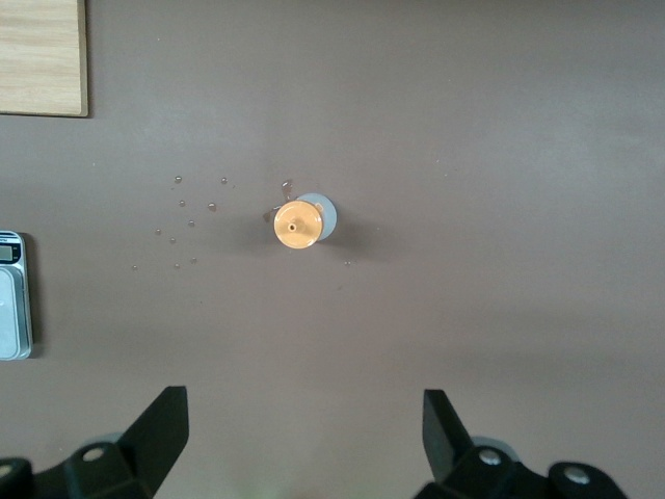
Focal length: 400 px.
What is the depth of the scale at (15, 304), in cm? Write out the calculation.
True span ≈ 19.4 cm
Opposite edges: (16, 233), (16, 359)
Apparent span = 359 − 233 = 126 px
Distance from the camera = focal length × true span ÷ apparent span = 400 × 19.4 ÷ 126 = 61.6 cm
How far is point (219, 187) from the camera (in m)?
0.599
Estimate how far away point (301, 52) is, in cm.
56.7
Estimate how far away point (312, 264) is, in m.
0.609
